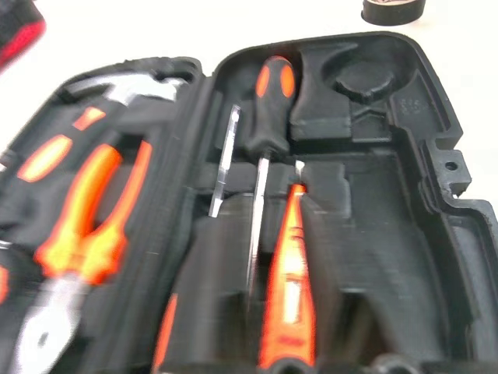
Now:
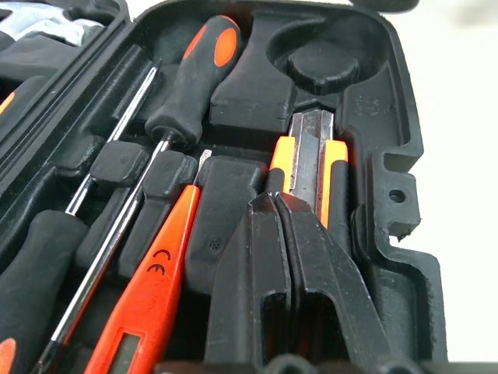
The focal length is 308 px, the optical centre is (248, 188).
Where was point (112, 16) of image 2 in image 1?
[189, 73]
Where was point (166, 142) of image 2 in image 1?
[267, 158]
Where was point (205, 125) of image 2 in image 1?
[289, 141]
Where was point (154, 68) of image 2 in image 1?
[235, 106]
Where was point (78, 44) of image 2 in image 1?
[174, 99]
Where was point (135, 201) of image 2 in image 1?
[262, 202]
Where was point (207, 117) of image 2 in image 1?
[289, 135]
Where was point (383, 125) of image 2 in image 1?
[426, 118]
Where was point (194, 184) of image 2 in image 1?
[298, 183]
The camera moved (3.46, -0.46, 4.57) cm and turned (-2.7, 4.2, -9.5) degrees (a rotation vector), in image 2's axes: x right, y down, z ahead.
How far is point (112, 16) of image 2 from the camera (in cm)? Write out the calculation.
Same point in image 1: (189, 73)
Lens distortion: small
Corrected for the turn = (189, 73) rotated by (2.7, -4.2, 9.5) degrees = (186, 44)
Shift in x = 186 - 112 = 74 px
Pixels from centre = 186 - 248 = -62 px
Depth = (focal length · move right - pixels from centre · move ahead) / shift = (308 · 3.46 - (-62) · 4.57) / 74 = (1065.68 - (-283.34)) / 74 = 1349.02 / 74 = 18.2 cm
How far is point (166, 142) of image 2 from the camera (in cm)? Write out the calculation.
Same point in image 1: (267, 158)
Lens distortion: small
Corrected for the turn = (267, 158) rotated by (2.7, -4.2, 9.5) degrees = (250, 145)
Shift in x = 250 - 166 = 84 px
Pixels from centre = 250 - 248 = 2 px
Depth = (focal length · move right - pixels from centre · move ahead) / shift = (308 · 3.46 - 2 · 4.57) / 84 = (1065.68 - 9.14) / 84 = 1056.54 / 84 = 12.6 cm
